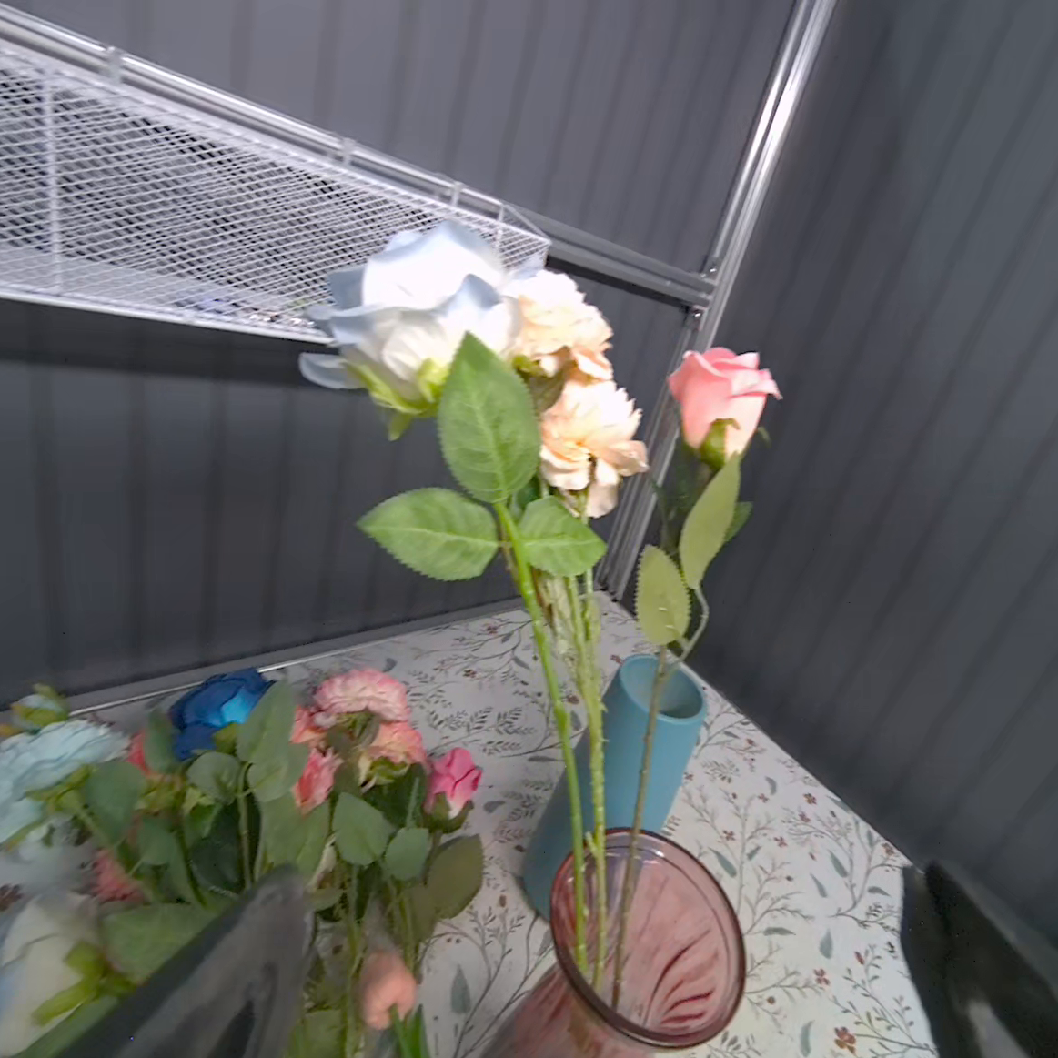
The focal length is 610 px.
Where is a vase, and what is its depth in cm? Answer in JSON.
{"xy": [563, 1040], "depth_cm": 30.0}
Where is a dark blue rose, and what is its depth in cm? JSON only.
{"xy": [217, 707], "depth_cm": 40.7}
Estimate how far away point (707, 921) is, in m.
0.315
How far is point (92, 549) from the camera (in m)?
0.508
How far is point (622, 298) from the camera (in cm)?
76.8
